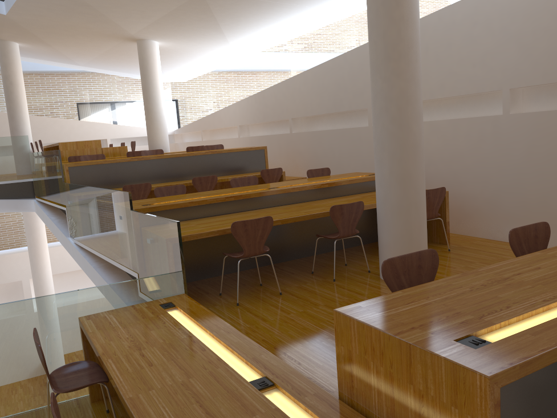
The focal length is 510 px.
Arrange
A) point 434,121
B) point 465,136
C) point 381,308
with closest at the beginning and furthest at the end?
point 381,308
point 465,136
point 434,121

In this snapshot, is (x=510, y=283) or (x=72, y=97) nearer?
(x=510, y=283)

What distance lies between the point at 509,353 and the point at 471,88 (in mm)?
4719

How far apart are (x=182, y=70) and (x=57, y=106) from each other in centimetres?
349

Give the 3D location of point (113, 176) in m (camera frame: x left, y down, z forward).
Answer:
(2.38, -0.47, 7.27)

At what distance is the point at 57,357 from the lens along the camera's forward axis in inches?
136

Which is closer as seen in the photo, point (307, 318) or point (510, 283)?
point (510, 283)

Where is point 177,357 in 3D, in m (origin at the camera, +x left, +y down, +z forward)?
(0.53, 0.78, 2.66)

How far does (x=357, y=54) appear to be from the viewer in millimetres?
7291

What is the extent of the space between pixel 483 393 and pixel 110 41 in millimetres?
10532

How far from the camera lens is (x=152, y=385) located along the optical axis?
237cm

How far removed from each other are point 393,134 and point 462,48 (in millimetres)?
2221

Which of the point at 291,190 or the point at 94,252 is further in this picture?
the point at 94,252

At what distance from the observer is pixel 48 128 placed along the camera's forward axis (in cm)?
1315

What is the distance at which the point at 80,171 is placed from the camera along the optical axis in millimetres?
7047

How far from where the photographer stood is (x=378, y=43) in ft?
13.7

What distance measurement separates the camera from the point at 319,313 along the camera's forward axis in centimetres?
379

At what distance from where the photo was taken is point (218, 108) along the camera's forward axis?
39.7 feet

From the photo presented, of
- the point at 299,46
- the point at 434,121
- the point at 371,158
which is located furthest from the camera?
the point at 299,46

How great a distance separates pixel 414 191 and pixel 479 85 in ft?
6.87

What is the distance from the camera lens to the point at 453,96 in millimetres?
5926

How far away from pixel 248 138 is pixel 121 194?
6075mm

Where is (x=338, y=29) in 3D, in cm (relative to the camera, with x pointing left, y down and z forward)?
(-93, -275, 777)
